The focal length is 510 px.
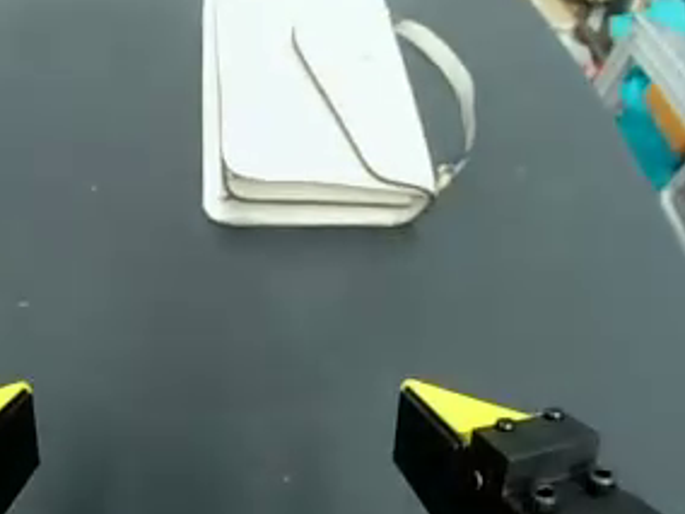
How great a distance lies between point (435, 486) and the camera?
97 millimetres

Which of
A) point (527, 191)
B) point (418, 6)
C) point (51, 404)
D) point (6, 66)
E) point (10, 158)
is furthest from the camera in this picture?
point (418, 6)

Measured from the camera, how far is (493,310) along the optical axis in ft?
1.073

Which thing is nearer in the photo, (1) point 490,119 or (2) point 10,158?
(2) point 10,158

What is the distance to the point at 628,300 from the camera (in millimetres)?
376

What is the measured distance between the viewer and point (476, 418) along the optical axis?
97 mm

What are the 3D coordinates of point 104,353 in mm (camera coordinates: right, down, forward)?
(-117, 51, 235)

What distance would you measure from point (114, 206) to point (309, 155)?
0.120 metres

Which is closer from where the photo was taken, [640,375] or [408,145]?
[408,145]

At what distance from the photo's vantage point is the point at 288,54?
0.302 m

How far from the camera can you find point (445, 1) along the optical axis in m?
0.556

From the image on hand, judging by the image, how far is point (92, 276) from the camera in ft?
0.831

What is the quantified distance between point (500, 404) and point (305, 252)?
0.152 m

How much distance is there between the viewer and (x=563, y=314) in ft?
1.131

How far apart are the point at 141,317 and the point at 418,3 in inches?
18.42

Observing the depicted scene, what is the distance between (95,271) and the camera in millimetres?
256

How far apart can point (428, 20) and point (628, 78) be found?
5.838 feet

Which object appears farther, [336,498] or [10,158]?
[10,158]

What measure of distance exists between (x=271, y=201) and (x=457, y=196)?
152mm

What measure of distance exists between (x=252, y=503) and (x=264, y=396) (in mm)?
55

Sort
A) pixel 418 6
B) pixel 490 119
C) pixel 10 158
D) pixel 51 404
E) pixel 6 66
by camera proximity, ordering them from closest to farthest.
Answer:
pixel 51 404 → pixel 10 158 → pixel 6 66 → pixel 490 119 → pixel 418 6

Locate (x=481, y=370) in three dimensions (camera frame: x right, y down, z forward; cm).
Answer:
(8.7, 6.9, 30.1)

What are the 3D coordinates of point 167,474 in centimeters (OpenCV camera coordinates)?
(-7.6, 10.5, 21.6)
